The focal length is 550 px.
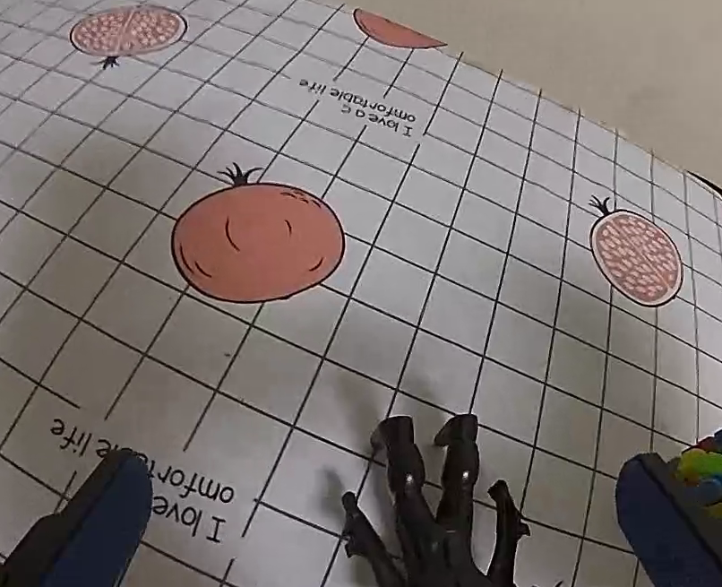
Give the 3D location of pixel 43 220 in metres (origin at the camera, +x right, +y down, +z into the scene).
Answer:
(-0.132, -0.030, 0.201)

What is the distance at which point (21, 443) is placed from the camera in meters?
0.154

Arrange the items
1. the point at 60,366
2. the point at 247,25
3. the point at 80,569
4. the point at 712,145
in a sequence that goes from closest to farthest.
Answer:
1. the point at 80,569
2. the point at 60,366
3. the point at 247,25
4. the point at 712,145

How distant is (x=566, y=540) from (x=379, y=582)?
3.13 inches

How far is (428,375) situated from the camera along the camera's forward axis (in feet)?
0.670

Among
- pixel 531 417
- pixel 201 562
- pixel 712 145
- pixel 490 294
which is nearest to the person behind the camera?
pixel 201 562

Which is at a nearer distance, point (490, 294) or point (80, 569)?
point (80, 569)

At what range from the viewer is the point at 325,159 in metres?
0.254

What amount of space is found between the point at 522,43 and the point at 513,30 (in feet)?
0.041

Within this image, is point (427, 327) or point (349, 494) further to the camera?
point (427, 327)

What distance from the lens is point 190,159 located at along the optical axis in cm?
23.6

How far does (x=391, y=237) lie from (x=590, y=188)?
13.5 cm

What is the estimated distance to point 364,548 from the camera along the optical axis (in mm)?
148

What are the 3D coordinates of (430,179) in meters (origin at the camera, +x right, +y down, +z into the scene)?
(0.034, -0.055, 0.263)

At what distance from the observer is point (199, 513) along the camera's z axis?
0.519 ft

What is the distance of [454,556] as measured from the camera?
147mm

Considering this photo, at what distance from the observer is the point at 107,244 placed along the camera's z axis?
202 millimetres

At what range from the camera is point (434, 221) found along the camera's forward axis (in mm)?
247

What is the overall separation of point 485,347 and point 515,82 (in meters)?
0.205

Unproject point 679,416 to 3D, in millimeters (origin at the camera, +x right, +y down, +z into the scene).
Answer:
(148, 57, 221)

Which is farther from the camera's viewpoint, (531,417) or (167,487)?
(531,417)

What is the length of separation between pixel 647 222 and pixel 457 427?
0.200 meters

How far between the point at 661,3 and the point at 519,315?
11.02 inches
